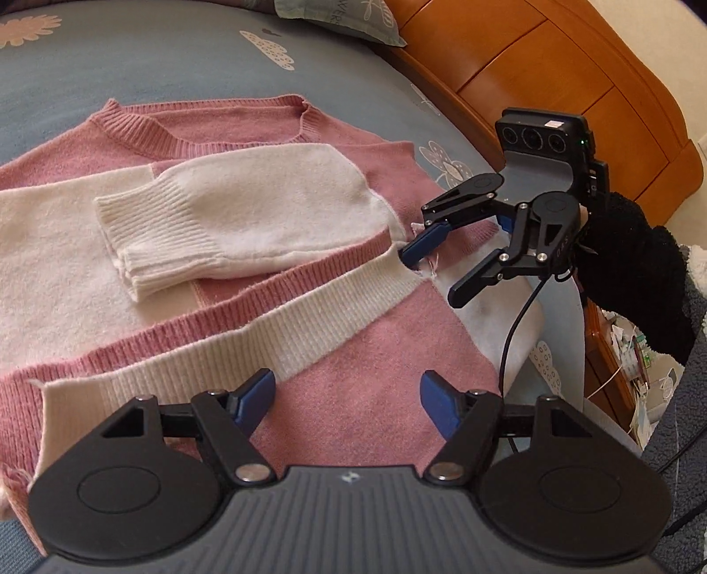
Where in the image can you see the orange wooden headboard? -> (x=575, y=75)
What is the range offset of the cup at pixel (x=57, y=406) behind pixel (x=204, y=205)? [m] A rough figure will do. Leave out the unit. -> not found
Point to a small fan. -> no small fan visible
